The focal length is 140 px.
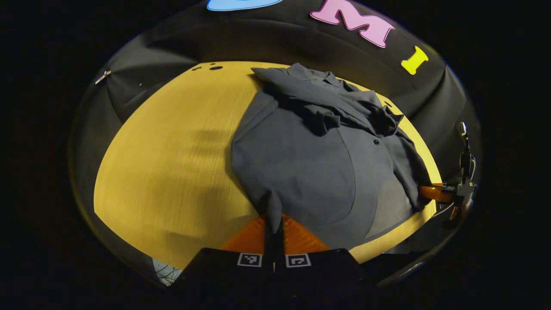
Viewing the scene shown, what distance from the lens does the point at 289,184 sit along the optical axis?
0.16m

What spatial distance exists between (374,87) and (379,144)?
607 mm

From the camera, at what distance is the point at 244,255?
6.2cm

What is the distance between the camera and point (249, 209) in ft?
0.47

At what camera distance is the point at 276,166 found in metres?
0.17

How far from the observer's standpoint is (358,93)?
31.5 centimetres

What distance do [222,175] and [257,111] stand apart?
0.455ft

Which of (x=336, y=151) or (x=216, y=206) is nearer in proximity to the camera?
(x=216, y=206)

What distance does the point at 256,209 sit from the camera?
143 millimetres

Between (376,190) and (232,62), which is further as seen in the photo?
(232,62)

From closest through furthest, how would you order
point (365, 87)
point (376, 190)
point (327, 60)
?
1. point (376, 190)
2. point (327, 60)
3. point (365, 87)

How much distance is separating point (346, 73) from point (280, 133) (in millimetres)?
603

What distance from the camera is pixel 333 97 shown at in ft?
0.82

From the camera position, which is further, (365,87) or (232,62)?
(365,87)

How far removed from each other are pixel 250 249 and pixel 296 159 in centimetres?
13.7

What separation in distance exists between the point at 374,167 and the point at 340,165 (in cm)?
7.3

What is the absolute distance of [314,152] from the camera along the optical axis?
19.4cm

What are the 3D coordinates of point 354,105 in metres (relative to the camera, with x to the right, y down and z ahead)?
(0.194, -0.145, 0.273)

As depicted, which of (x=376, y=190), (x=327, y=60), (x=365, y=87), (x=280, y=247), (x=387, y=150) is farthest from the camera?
(x=365, y=87)

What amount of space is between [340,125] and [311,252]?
24.4 centimetres

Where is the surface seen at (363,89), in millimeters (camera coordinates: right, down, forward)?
(460, -407, 522)

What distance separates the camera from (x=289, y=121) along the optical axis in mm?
227

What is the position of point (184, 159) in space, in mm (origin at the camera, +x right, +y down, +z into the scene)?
(-130, 1, 166)
